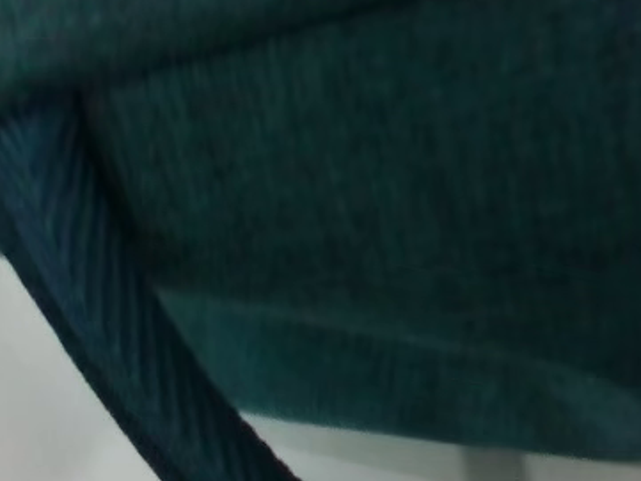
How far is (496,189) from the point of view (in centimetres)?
13.0

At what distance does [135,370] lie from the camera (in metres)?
0.146

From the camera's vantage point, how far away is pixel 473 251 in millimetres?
136

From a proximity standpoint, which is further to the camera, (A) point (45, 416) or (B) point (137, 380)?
(A) point (45, 416)

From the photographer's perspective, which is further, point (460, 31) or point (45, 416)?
point (45, 416)

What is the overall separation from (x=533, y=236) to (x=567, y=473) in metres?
0.144

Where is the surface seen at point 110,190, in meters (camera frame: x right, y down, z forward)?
(-0.027, -0.006, 0.142)

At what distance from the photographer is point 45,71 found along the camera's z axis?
134 mm

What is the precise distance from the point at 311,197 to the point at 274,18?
25mm

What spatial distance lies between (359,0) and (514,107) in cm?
2.2

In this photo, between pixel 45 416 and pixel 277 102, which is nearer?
pixel 277 102

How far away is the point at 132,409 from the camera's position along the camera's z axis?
14.9 centimetres

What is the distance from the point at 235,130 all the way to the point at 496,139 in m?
0.032

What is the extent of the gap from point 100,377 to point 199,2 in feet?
0.176

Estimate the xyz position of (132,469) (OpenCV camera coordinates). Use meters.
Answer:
(-0.054, 0.066, 0.315)

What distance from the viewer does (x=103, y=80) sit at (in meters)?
0.133

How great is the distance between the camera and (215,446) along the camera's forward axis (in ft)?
0.504

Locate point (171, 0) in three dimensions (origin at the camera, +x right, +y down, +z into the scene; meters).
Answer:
(-0.017, -0.028, 0.126)

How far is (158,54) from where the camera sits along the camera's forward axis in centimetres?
12.9

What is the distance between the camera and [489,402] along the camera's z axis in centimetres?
23.6

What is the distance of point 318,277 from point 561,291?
0.032 meters
